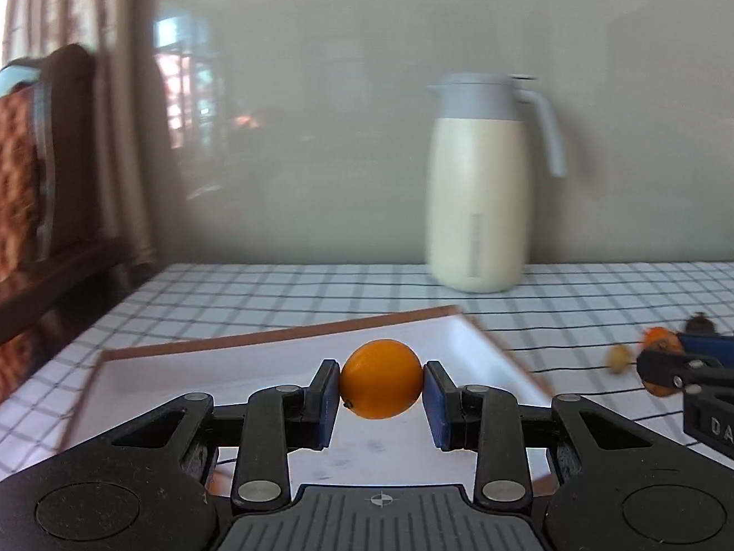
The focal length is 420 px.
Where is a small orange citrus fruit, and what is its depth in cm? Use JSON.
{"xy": [380, 379], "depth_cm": 14.0}
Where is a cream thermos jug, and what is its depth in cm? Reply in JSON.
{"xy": [480, 196], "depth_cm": 48.5}
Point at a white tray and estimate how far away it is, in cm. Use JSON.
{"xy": [393, 452], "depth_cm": 27.6}
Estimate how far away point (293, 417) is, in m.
0.101
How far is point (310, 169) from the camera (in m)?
0.637
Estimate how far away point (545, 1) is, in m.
0.516
